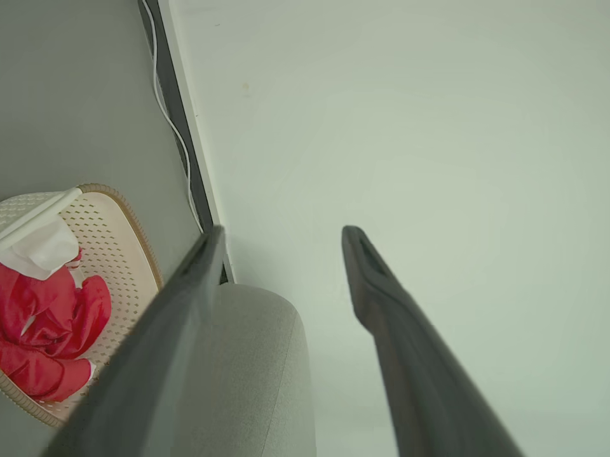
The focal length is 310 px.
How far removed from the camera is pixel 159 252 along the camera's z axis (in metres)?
0.648

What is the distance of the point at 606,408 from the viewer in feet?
2.918

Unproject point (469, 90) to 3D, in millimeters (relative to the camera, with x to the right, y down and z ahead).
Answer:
(270, -227, 526)

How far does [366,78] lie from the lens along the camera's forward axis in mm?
544

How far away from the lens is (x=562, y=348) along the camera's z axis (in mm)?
816

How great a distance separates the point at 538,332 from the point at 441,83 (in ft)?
2.168

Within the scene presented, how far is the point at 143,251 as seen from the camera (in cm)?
43.4

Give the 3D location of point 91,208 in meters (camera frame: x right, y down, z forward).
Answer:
(-0.277, -0.026, 0.374)

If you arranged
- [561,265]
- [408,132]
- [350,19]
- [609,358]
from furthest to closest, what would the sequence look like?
1. [609,358]
2. [561,265]
3. [408,132]
4. [350,19]

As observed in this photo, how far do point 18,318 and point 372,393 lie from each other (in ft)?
3.705

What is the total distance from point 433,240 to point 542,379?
55.8 centimetres

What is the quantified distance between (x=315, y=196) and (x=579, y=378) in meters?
0.850

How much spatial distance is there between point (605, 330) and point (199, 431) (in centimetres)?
90.8

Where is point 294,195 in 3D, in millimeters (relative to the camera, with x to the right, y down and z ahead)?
(-25, -76, 722)

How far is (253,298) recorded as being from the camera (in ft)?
2.349

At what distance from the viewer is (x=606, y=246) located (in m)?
0.646

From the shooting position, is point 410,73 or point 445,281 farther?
point 445,281

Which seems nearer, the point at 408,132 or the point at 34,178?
the point at 34,178

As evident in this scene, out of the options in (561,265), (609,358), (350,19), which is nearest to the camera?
(350,19)

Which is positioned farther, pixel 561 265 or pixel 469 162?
pixel 561 265

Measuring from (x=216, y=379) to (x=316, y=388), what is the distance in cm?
78.9

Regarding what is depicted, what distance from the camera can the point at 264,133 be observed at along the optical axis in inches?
25.28

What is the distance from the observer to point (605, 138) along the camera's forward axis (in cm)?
53.0
